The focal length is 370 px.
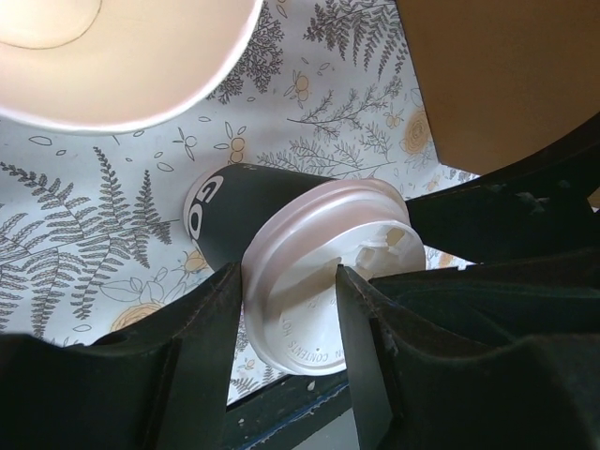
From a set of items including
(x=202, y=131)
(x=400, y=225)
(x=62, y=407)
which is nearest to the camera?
(x=62, y=407)

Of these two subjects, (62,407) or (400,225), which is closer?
(62,407)

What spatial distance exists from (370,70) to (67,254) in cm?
23.9

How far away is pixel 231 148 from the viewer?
229 mm

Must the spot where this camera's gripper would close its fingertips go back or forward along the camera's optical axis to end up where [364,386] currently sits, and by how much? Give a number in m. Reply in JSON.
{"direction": "back", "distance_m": 0.055}

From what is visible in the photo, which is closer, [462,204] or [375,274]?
[375,274]

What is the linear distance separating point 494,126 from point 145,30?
0.897ft

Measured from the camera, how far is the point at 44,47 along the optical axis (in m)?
0.150

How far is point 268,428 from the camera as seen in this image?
1.272 feet

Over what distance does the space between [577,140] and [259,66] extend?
0.167 meters

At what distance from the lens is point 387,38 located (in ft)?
0.910

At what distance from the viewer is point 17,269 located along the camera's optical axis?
18.0 centimetres

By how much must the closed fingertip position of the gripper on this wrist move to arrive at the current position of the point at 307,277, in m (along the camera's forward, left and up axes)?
(-0.014, -0.007, 0.000)

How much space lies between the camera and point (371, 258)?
146 millimetres

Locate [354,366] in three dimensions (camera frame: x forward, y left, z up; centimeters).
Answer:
(10.7, -1.8, -4.0)

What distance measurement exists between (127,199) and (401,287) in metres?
0.150

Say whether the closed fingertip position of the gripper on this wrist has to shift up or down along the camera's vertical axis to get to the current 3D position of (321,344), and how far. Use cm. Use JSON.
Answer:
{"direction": "down", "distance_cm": 3.1}

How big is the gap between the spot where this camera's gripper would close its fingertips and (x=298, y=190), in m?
0.036

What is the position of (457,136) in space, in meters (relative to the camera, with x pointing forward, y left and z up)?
(0.338, -0.152, 0.085)

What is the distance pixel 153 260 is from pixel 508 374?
0.708ft

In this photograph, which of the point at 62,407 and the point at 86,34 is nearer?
the point at 62,407

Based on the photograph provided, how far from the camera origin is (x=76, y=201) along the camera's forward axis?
0.607ft

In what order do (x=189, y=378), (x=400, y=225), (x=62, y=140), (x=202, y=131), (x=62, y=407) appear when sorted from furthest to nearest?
1. (x=202, y=131)
2. (x=62, y=140)
3. (x=400, y=225)
4. (x=189, y=378)
5. (x=62, y=407)

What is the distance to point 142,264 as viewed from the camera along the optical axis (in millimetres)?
221

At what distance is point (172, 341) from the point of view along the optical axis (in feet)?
0.231

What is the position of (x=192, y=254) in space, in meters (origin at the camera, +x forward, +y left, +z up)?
(0.241, 0.065, -0.017)
